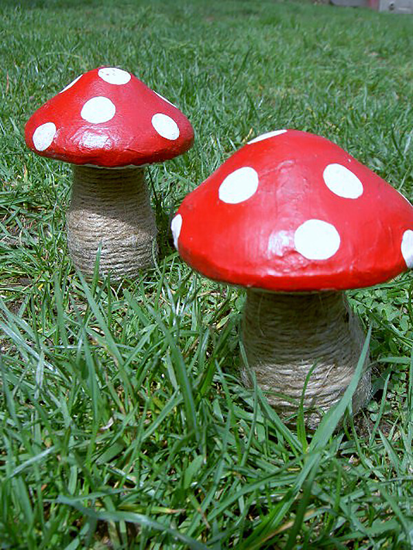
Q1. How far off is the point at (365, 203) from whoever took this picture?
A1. 526 mm, roughly.

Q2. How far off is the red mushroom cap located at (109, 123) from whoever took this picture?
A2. 660 mm, roughly.

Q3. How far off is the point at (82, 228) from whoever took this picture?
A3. 737 mm, roughly.

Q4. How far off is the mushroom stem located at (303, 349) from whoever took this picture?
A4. 575 mm, roughly.

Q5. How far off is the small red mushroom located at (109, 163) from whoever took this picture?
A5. 663 mm, roughly.

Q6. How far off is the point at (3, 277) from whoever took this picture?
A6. 769 mm, roughly.

